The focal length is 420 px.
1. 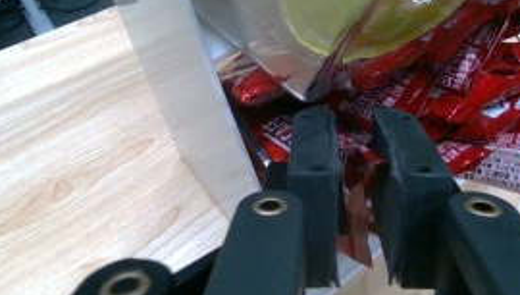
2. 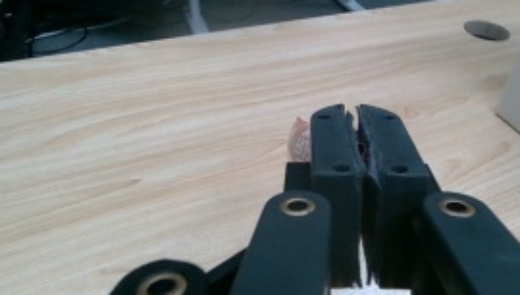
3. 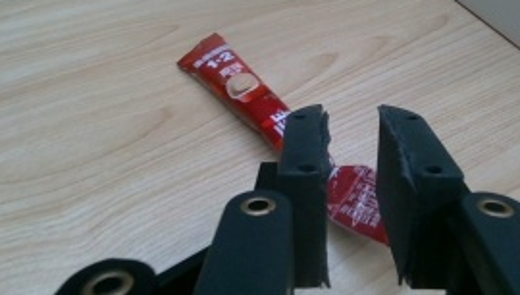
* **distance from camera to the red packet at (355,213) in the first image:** 96 mm.
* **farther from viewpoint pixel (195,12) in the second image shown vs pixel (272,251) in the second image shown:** Pixel (195,12) in the second image shown.
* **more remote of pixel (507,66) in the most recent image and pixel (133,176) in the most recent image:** Pixel (507,66) in the most recent image.
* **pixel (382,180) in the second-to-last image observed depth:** 77 mm.
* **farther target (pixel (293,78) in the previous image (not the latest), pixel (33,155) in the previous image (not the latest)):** Pixel (293,78) in the previous image (not the latest).
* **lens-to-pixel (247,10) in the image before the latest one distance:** 1852 mm.
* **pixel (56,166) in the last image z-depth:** 185 mm.
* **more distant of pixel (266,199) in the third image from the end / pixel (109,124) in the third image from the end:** Pixel (109,124) in the third image from the end.
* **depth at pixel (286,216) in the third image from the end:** 69 mm.
